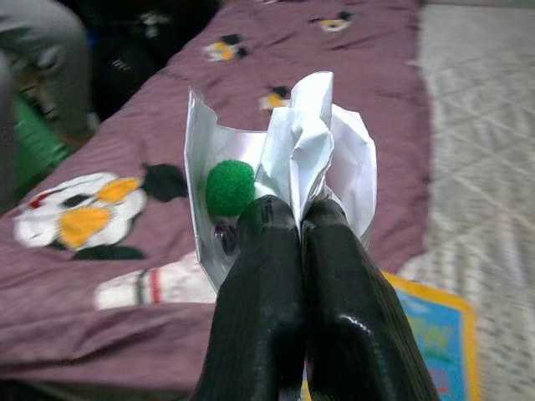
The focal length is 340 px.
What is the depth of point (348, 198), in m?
0.116
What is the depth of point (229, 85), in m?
0.788
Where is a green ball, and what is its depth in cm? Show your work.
Pixel: (228, 190)
Edge pixels: (230, 159), (230, 216)
Apparent size = 216 - 159 = 57 px
Actual size ≈ 1.8 cm
Depth = focal length · actual size / apparent size = 340 · 1.8 / 57 = 10.7 cm
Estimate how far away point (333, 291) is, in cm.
6.1
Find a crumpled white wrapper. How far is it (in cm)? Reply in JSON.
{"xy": [322, 142], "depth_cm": 8.8}
